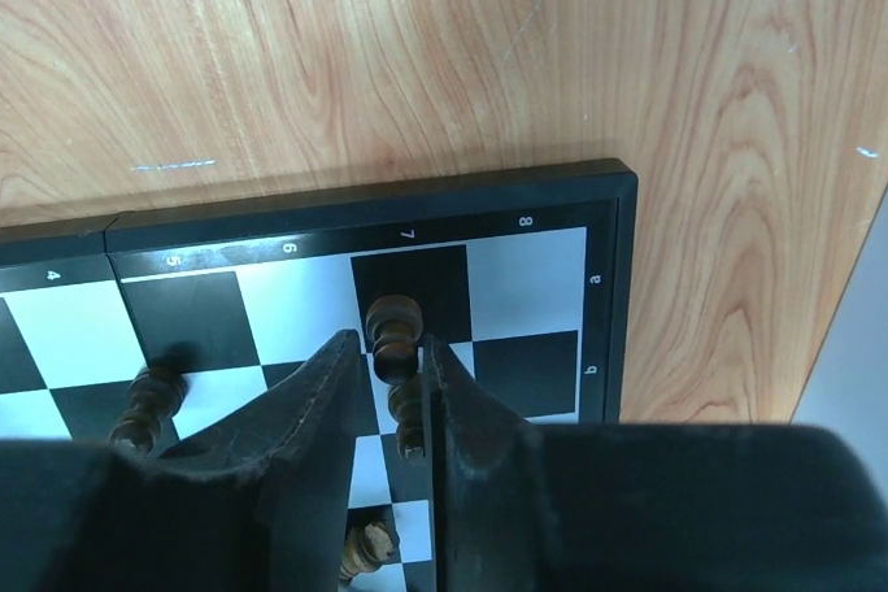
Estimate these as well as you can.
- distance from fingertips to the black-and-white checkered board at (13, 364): 11.1 cm
